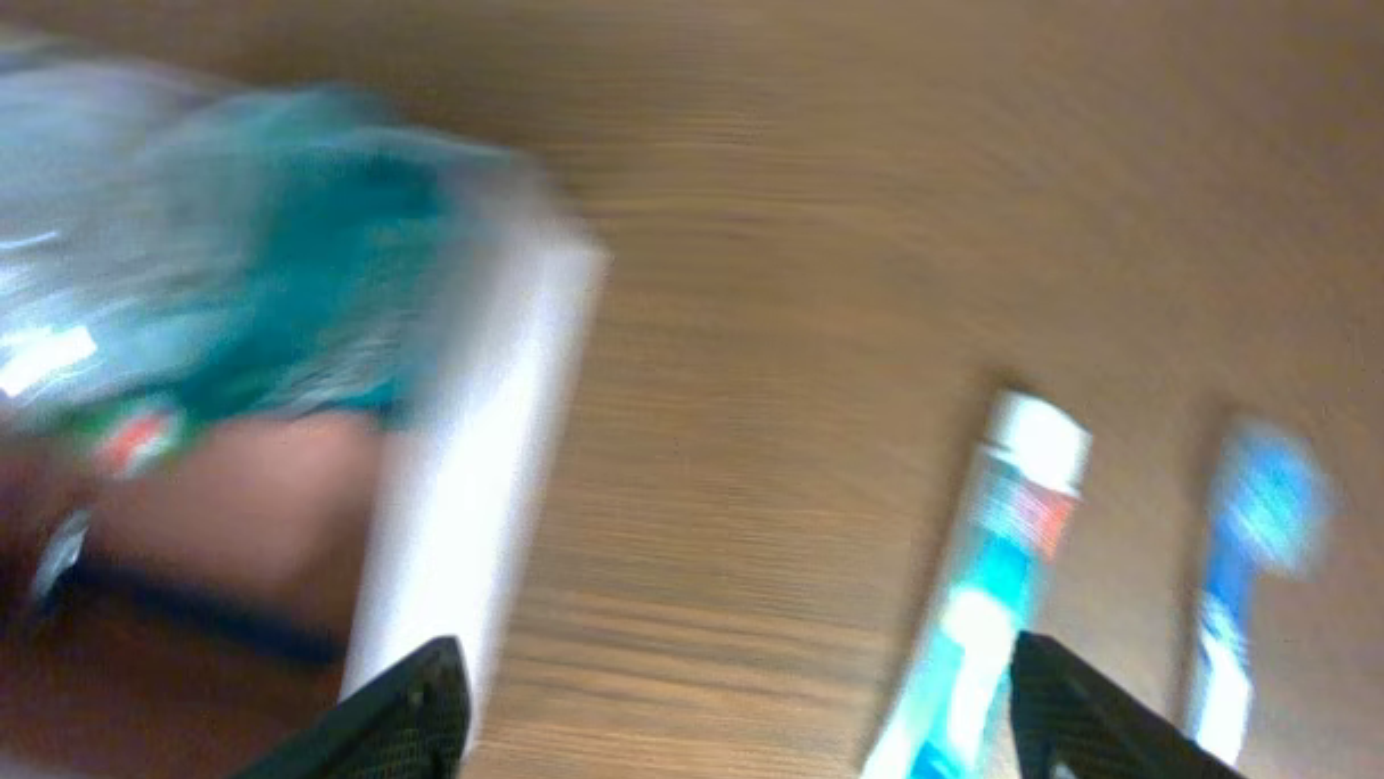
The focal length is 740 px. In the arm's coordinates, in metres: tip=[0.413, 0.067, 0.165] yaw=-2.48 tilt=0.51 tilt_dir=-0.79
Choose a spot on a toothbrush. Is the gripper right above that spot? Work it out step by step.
Toothbrush: pixel (1271, 493)
Spot straight below the gripper: (754, 539)
Error right in the image ≈ 0.181 m
Error up in the image ≈ 0.019 m
Image right, in the arm's axes = (cos(yaw), sin(yaw)) = (cos(-2.48), sin(-2.48)) = (-0.789, -0.614)
Image up, in the arm's axes = (-sin(yaw), cos(yaw)) = (0.614, -0.789)
Move = error right · image right + error up · image up = 0.181 · (-0.789, -0.614) + 0.019 · (0.614, -0.789) = (-0.131, -0.126) m
Goal = tip + move = (0.413, 0.067) + (-0.131, -0.126) = (0.282, -0.059) m
Length of the move = √((-0.131)² + (-0.126)²) = 0.182 m
Lined up (within 0.02 m)? 0.182 ≥ 0.02, so no
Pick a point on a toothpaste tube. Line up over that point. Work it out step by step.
Toothpaste tube: pixel (923, 764)
Spot straight below the gripper: (754, 539)
Error right in the image ≈ 0.058 m
Error up in the image ≈ -0.075 m
Image right, in the arm's axes = (cos(yaw), sin(yaw)) = (cos(-2.48), sin(-2.48)) = (-0.789, -0.614)
Image up, in the arm's axes = (-sin(yaw), cos(yaw)) = (0.614, -0.789)
Move = error right · image right + error up · image up = 0.058 · (-0.789, -0.614) + (-0.075) · (0.614, -0.789) = (-0.092, 0.024) m
Goal = tip + move = (0.413, 0.067) + (-0.092, 0.024) = (0.321, 0.091) m
Length of the move = √((-0.092)² + 0.024²) = 0.095 m
Already lined up (within 0.02 m)? 0.095 ≥ 0.02, so no
